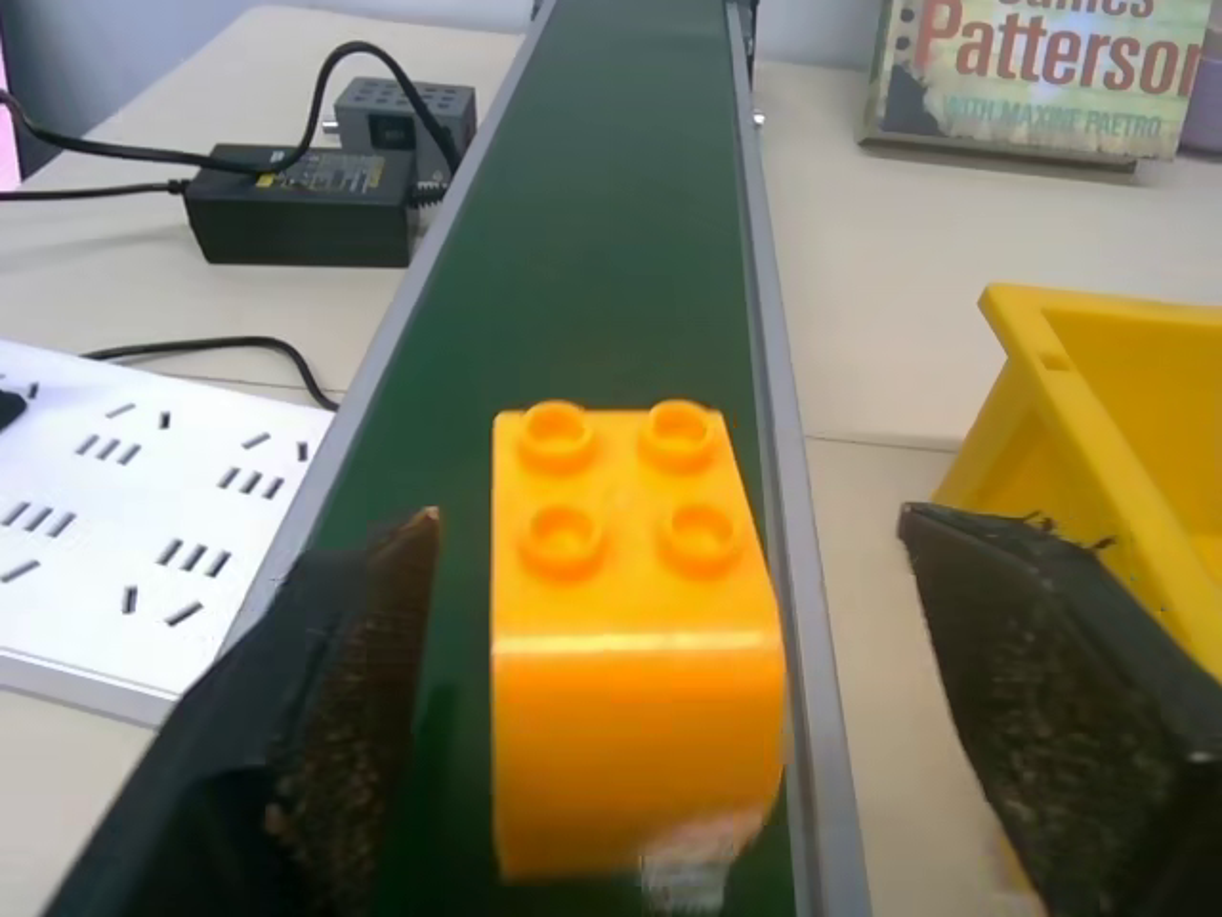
Can you tell whether the block seen at [629, 623] is broader than 0.05 m? Reply YES or NO. NO
How far does the block seen at [629, 623] lie from the point of view of this shot in metres? 0.079 m
How long is the block seen at [629, 623] physically in metres? 0.058 m
Tell me the distance from the viewpoint to the conveyor seen at [575, 247]. [metres] 0.207 m
